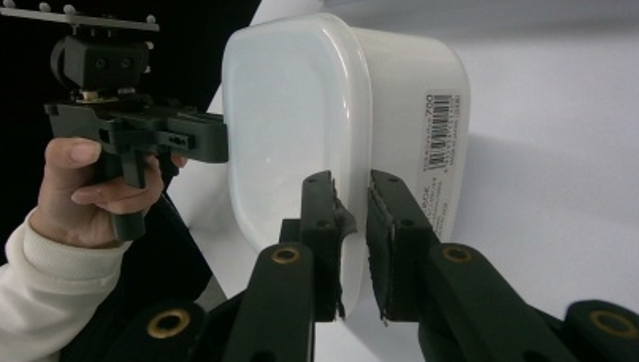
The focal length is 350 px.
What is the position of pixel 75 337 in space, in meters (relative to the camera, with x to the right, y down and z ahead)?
(-0.254, 0.163, 0.357)

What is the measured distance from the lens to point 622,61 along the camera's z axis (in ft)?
0.461

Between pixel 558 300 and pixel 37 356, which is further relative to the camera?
pixel 37 356

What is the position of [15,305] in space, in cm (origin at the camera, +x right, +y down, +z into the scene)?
(-27.1, 11.1, 30.7)

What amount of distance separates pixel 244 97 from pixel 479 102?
127 mm

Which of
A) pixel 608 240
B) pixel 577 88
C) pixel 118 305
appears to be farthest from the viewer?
pixel 118 305

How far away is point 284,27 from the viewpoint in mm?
146

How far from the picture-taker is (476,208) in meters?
0.166

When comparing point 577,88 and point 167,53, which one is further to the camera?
point 167,53

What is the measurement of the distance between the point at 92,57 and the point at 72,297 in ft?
0.735

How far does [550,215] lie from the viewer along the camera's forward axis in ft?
0.464

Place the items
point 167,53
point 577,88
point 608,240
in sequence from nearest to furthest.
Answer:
point 608,240, point 577,88, point 167,53

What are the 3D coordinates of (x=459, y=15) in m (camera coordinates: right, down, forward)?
(0.087, -0.104, 0.214)

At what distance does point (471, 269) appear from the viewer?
66 mm

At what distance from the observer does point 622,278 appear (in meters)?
0.119

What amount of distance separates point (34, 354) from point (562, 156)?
0.459 meters

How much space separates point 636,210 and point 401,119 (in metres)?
0.090

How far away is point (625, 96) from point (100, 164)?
308mm

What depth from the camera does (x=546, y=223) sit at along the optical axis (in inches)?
5.57

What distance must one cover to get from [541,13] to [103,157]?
291 millimetres

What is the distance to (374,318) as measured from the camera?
187mm

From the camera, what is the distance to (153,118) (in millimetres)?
218

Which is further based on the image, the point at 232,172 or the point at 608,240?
the point at 232,172
